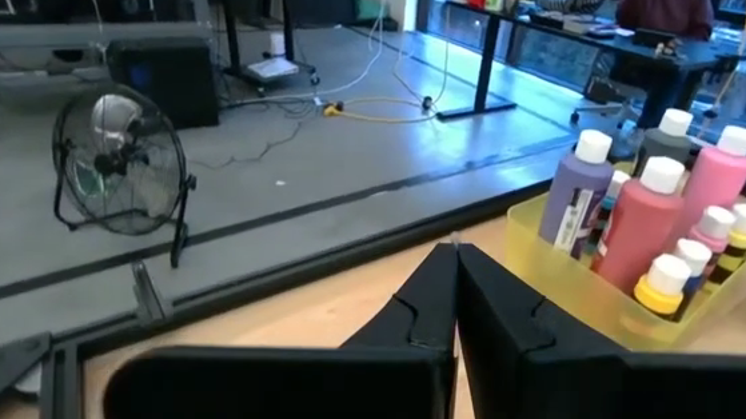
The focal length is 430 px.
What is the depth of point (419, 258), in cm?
47.3
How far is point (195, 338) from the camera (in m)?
0.356
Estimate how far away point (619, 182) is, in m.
0.459
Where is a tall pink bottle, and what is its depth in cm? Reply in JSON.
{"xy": [646, 210], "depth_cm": 34.9}
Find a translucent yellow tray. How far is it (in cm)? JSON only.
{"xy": [561, 276], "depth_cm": 40.1}
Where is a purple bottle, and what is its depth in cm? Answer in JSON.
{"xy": [585, 171], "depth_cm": 38.6}
